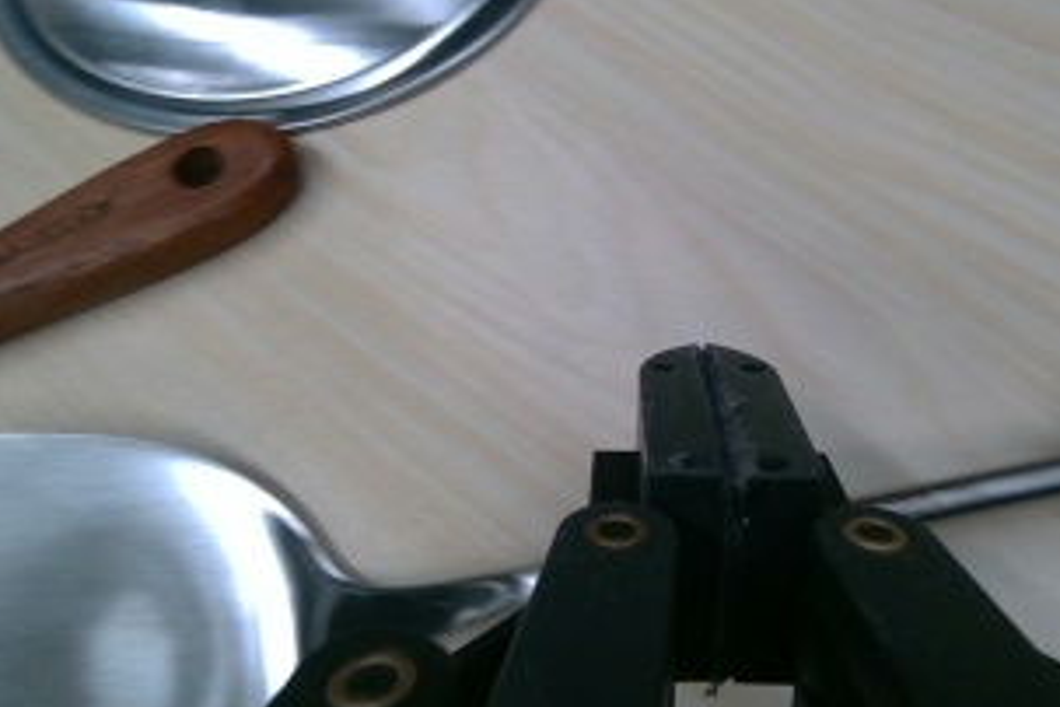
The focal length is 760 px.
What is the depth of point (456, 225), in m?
0.156
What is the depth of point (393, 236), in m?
0.155
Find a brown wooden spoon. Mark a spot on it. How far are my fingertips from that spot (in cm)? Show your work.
Where the fingertips would meet: at (685, 394), depth ≈ 11.2 cm
Brown wooden spoon: at (78, 246), depth ≈ 14.0 cm
Forward = object depth - fingertip depth = 14.0 - 11.2 = 2.8 cm
Right of the fingertips ≈ -11.1 cm
Down from the fingertips ≈ -2.6 cm
Straight-line distance = sqrt(forward^2 + right^2 + down^2) = sqrt(2.8^2 + (-11.1)^2 + (-2.6)^2) = 11.7 cm
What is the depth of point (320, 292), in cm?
15.1
